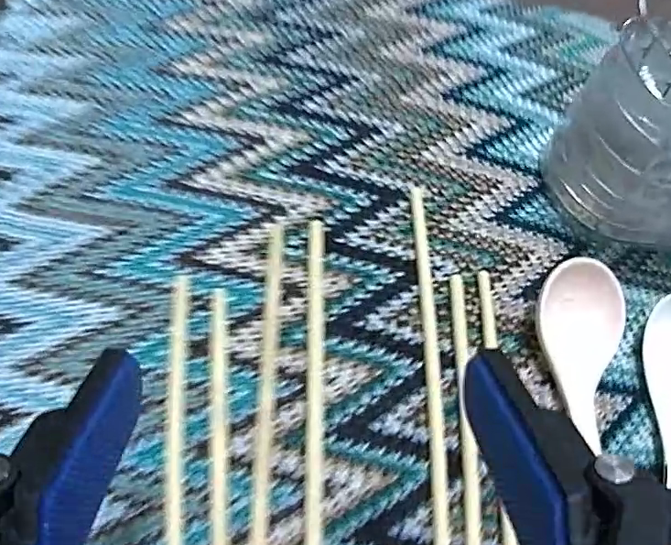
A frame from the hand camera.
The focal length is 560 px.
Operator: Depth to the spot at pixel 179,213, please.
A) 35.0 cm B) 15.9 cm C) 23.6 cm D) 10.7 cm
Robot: C
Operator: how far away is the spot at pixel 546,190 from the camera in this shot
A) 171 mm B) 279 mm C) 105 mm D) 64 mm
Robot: B
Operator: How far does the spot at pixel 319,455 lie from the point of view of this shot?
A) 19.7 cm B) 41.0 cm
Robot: A
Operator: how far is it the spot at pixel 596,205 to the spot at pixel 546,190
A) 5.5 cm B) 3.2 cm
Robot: B
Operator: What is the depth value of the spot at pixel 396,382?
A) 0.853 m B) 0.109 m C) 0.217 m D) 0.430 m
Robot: C
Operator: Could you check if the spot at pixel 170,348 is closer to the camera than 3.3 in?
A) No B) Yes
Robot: A
